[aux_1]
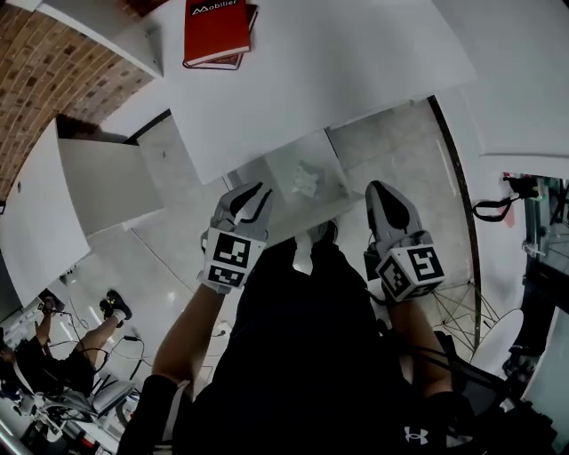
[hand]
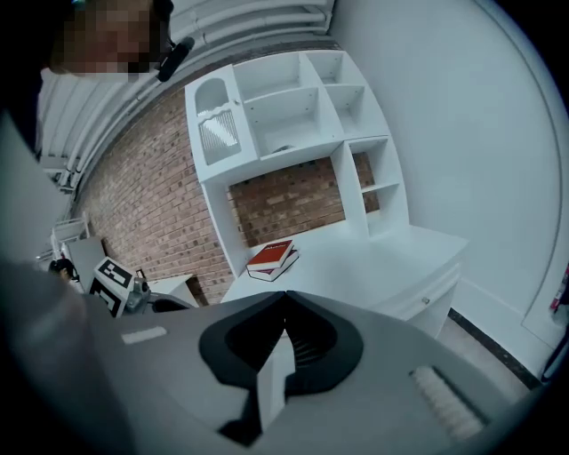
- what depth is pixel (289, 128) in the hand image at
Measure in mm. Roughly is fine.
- about 739 millimeters
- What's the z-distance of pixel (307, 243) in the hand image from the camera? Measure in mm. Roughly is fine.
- about 841 millimeters
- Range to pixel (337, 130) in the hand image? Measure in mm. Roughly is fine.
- about 547 millimeters
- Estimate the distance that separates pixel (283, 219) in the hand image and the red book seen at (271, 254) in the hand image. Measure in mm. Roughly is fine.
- about 340 millimeters
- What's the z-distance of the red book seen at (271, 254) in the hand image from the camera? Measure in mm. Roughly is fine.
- about 627 millimeters
